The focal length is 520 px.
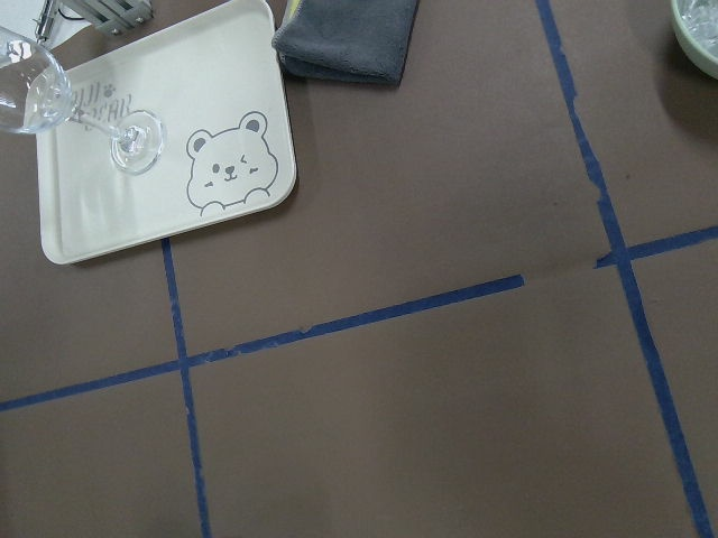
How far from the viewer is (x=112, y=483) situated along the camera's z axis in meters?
0.509

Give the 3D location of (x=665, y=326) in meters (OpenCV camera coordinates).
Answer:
(0.219, 0.043, 0.371)

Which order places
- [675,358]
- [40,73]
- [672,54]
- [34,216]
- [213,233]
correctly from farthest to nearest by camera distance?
[34,216]
[213,233]
[40,73]
[672,54]
[675,358]

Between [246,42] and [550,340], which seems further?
[246,42]

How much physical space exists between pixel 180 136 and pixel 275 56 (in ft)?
0.421

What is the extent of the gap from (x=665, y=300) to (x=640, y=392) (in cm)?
6.9

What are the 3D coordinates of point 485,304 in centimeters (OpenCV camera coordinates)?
(10.0, 3.0, 41.5)

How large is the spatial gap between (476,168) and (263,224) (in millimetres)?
202

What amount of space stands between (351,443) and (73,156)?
1.443ft

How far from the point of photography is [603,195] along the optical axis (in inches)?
15.60

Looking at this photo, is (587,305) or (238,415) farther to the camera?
(238,415)

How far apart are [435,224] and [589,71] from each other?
0.171 meters

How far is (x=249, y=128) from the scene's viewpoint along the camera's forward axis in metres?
0.507

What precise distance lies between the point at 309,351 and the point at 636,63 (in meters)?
0.353

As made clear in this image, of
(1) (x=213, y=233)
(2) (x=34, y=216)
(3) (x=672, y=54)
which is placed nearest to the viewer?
(3) (x=672, y=54)

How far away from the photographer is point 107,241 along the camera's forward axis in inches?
21.57

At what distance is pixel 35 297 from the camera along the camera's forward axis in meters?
0.574

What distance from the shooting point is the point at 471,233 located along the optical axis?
1.396 feet

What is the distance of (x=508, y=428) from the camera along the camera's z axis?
0.397 meters

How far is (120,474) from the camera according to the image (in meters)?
0.507

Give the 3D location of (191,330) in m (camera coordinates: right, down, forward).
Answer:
(-0.164, 0.061, 0.502)

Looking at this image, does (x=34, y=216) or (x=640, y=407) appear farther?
(x=34, y=216)

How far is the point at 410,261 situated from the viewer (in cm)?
43.9
